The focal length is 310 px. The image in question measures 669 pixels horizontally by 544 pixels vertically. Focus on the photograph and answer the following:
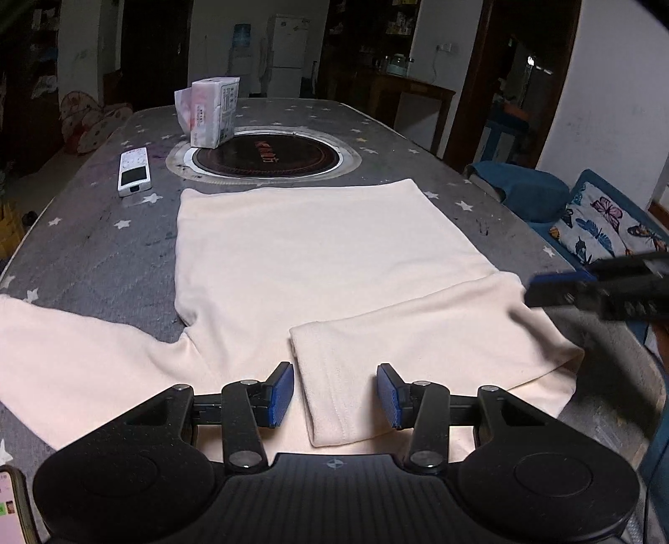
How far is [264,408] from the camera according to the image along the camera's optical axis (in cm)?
10.0

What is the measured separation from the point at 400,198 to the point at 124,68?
477.9 centimetres

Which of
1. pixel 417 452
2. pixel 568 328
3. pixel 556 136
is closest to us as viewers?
pixel 417 452

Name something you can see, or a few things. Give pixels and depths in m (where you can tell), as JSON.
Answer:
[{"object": "white remote", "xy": [134, 172], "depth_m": 0.331}, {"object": "round cooker plate", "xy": [268, 159], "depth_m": 0.435}, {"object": "phone", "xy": [13, 506]}, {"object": "tissue pack", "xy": [211, 111], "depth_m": 0.410}, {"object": "grey star-patterned table", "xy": [105, 260], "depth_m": 0.223}]

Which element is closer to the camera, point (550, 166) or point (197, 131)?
point (197, 131)

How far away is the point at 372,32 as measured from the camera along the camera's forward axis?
9.089 ft

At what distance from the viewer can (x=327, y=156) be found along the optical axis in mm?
472

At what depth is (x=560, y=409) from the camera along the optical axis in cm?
16.8

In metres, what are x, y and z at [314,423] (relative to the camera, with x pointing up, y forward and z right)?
(-0.062, 0.141, -0.011)

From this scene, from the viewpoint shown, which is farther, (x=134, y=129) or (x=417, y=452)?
(x=134, y=129)

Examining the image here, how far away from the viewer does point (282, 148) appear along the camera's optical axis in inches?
18.95

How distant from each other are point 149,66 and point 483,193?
15.530 ft

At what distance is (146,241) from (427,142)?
2.805 metres

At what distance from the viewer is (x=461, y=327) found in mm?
209

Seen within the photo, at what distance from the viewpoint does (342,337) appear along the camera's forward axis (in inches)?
7.25

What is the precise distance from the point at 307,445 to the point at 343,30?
4928 mm

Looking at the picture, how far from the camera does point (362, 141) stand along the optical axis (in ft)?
1.867

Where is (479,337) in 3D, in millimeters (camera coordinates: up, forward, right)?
(-31, 204, 101)
